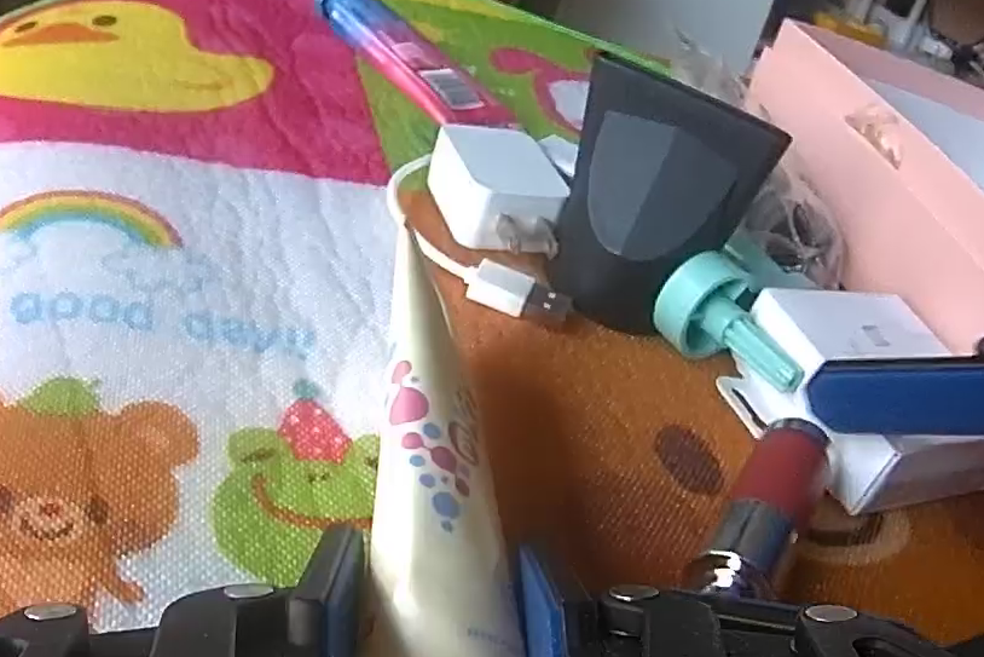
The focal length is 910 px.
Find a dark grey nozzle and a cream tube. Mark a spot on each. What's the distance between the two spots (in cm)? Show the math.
Dark grey nozzle: at (653, 191), depth ~ 24.9 cm
Cream tube: at (436, 455), depth ~ 15.2 cm
Difference in the image plane ~ 8.7 cm
Depth difference = 24.9 - 15.2 = 9.7 cm
Distance = sqrt(difference in the image plane**2 + depth difference**2) = sqrt(8.7**2 + 9.7**2) = 13.0 cm
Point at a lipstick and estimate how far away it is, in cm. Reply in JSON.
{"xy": [774, 482], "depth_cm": 19.5}
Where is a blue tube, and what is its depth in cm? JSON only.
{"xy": [393, 39], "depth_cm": 36.7}
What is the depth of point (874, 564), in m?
0.208
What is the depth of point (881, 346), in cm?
24.5
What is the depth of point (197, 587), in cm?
15.6
